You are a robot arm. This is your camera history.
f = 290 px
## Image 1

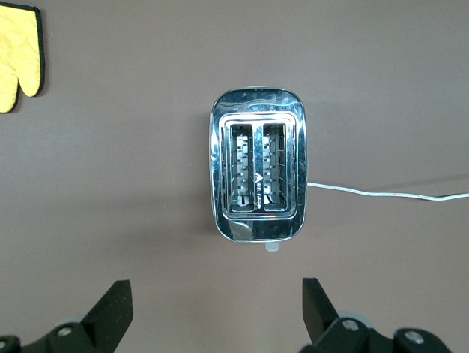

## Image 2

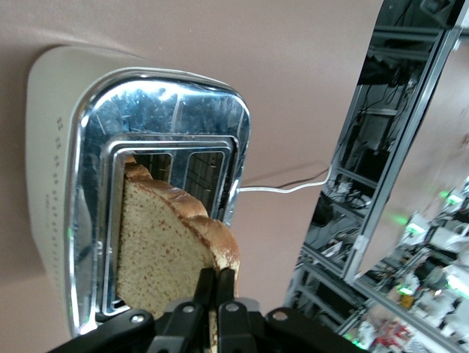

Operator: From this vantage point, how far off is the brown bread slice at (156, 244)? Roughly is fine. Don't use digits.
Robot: Eighteen centimetres.
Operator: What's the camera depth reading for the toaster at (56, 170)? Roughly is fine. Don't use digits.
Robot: Twenty centimetres.
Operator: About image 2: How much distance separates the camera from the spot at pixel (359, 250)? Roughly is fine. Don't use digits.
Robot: One hundred forty centimetres.
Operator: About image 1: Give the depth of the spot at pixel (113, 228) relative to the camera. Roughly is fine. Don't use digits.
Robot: Sixty-six centimetres.
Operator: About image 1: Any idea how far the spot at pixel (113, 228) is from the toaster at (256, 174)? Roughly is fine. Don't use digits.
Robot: Thirty-nine centimetres.
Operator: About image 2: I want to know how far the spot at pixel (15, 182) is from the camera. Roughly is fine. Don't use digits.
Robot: Thirty-two centimetres.
